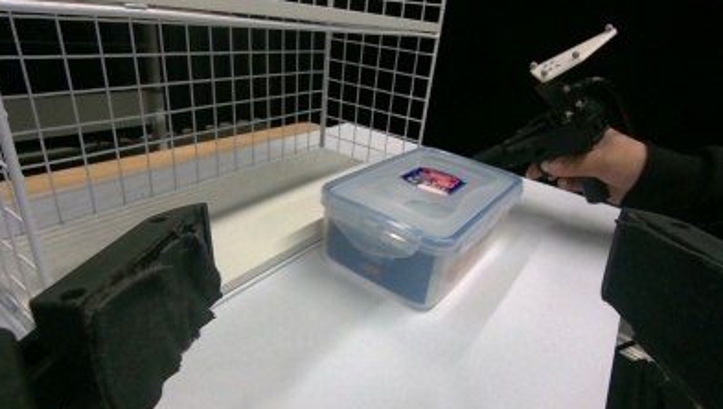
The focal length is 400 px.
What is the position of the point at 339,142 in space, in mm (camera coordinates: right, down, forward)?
(-36, -102, 662)

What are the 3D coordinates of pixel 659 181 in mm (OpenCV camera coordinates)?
(297, -23, 387)

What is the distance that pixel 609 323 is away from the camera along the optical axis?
12.49 inches

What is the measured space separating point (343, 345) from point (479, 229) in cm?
13.9

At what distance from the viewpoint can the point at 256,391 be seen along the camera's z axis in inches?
8.98

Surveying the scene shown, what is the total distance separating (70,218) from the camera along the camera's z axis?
34.7 centimetres

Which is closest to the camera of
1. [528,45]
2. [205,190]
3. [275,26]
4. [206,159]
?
[275,26]

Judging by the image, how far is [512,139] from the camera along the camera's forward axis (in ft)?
1.44

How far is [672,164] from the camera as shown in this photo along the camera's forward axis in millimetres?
384

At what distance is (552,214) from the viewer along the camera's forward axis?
500 mm

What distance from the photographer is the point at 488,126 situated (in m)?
0.83

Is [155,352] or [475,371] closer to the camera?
[155,352]

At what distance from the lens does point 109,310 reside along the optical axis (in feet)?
0.20

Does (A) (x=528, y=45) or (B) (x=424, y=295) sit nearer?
(B) (x=424, y=295)

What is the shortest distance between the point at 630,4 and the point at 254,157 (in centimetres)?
67.6

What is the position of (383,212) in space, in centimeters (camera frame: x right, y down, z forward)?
(1.7, 0.6, 30.4)

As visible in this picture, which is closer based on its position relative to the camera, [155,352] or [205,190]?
[155,352]

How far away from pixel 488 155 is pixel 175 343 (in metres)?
0.41

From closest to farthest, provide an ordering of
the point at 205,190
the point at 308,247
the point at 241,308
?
the point at 241,308 → the point at 308,247 → the point at 205,190

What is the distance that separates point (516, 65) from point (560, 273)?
533 mm

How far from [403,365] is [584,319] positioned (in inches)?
6.51

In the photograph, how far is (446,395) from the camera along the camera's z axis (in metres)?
0.24

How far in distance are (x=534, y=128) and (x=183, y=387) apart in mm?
399
